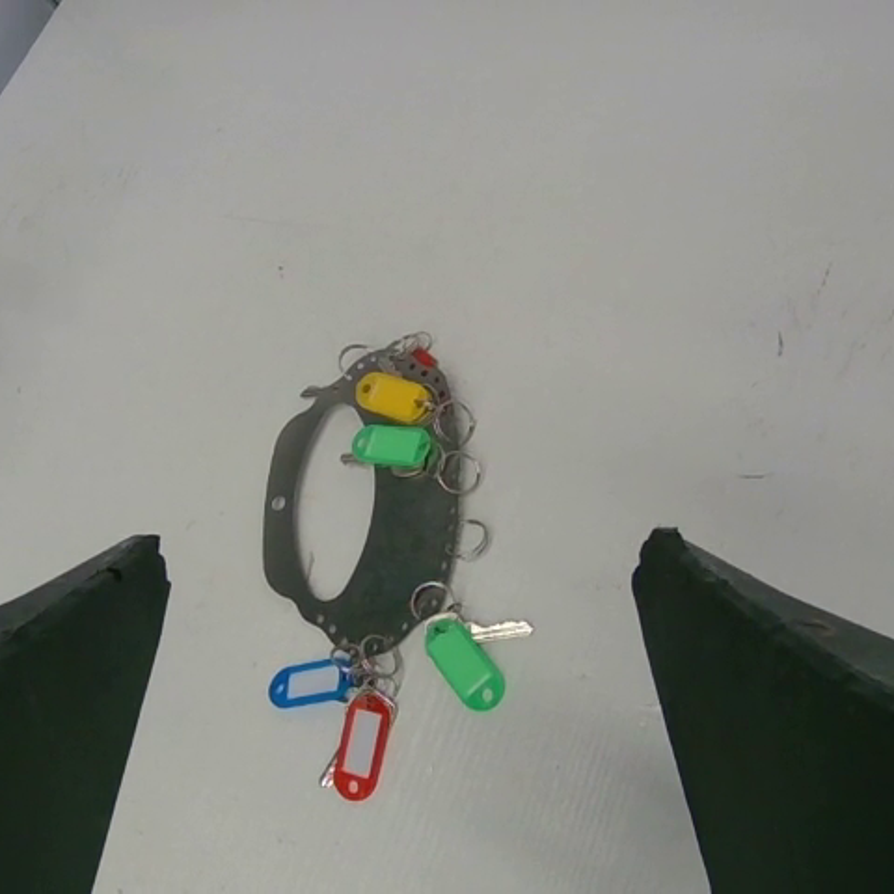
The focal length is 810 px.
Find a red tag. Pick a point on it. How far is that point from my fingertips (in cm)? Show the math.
Where the fingertips would meet: pixel (400, 550), depth ≈ 14.9 cm
Red tag: pixel (358, 758), depth ≈ 38.7 cm
Ahead = object depth − fingertip depth = 38.7 − 14.9 = 23.8 cm
Right of the fingertips ≈ -2.2 cm
Down from the fingertips ≈ 12.9 cm
Total distance = √(ahead² + right² + down²) = √(23.8² + (-2.2)² + 12.9²) = 27.2 cm
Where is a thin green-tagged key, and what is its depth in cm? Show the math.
Location: (462, 662)
Edge pixels: (430, 619), (495, 705)
Size in the image = √((495 − 430)² + (705 − 619)²) = 108 px
True size ≈ 5.1 cm
Depth = focal length × true size ÷ size in the image = 810 × 5.1 ÷ 108 = 38.2 cm
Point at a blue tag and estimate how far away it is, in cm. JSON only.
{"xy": [315, 680], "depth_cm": 41.4}
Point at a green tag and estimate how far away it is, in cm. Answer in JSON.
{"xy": [386, 446], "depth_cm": 44.0}
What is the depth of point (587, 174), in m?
0.47
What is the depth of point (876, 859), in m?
0.07
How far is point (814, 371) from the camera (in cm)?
37.2
